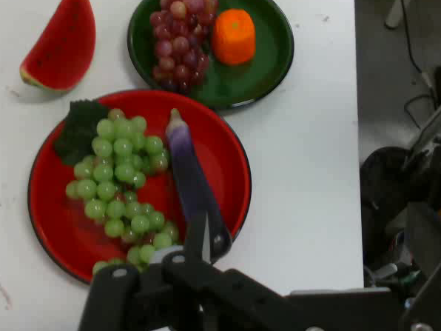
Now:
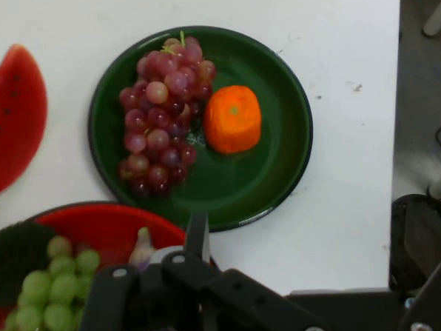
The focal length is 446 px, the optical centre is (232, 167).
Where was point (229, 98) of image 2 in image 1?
[231, 17]
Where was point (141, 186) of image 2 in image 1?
[170, 82]
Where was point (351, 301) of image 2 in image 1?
on the gripper
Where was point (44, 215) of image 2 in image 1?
[102, 99]
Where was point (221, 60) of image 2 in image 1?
[221, 2]
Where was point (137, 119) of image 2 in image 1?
[165, 30]
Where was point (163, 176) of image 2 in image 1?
[186, 73]
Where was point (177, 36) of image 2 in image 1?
out of view
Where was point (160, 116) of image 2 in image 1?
[181, 26]
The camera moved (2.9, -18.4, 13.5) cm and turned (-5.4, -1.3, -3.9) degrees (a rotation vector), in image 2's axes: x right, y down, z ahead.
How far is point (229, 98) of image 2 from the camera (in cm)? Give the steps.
In image 1: (231, 17)
Lens distortion: small
Without the rotation = (231, 17) rotated by (5.4, 1.3, 3.9) degrees = (253, -31)
Shift in y = -31 - 98 = -129 px
Pixels from centre = -31 - 167 = -198 px
Depth = (focal length * move down - pixels from centre * move ahead) / shift = (446 * (-18.4) - (-198) * 13.5) / (-129) = (-8206.4 - (-2673)) / (-129) = -5533.4 / (-129) = 42.9 cm
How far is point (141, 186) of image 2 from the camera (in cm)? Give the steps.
In image 1: (170, 82)
Lens distortion: small
Without the rotation = (170, 82) rotated by (5.4, 1.3, 3.9) degrees = (186, 34)
Shift in y = 34 - 186 = -152 px
Pixels from centre = 34 - 167 = -133 px
Depth = (focal length * move down - pixels from centre * move ahead) / shift = (446 * (-18.4) - (-133) * 13.5) / (-152) = (-8206.4 - (-1795.5)) / (-152) = -6410.9 / (-152) = 42.2 cm
